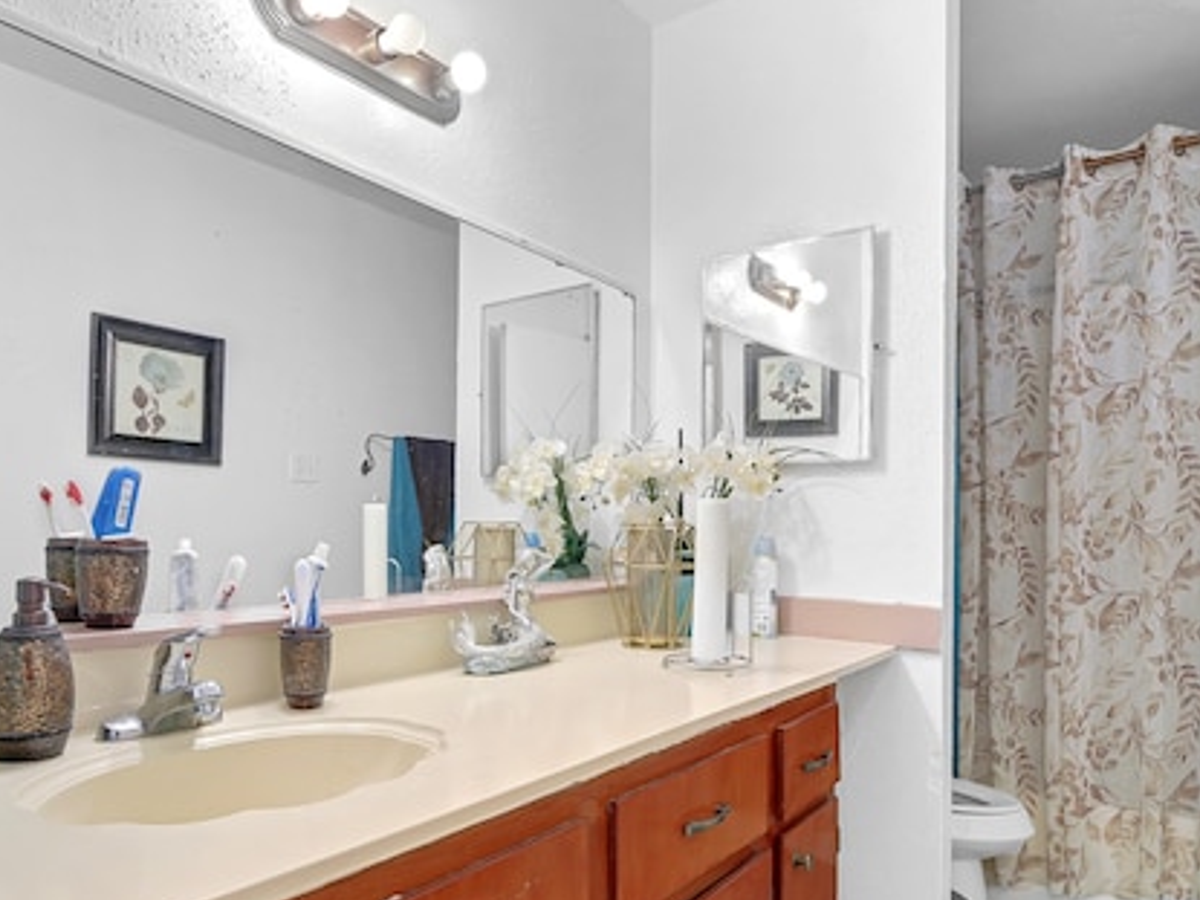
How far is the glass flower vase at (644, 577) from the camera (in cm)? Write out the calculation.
Endpoints: (649, 523), (649, 649)
True span ≈ 26.2 cm
Apparent span = 649 - 523 = 126 px
Focal length ≈ 830 px
Depth = focal length × true span / apparent span = 830 × 26.2 / 126 = 172.6 cm
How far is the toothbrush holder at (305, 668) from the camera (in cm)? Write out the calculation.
Endpoints: (304, 627), (306, 711)
True span ≈ 11.5 cm
Apparent span = √((306 - 304)² + (711 - 627)²) = 84 px
Depth = focal length × true span / apparent span = 830 × 11.5 / 84 = 113.6 cm
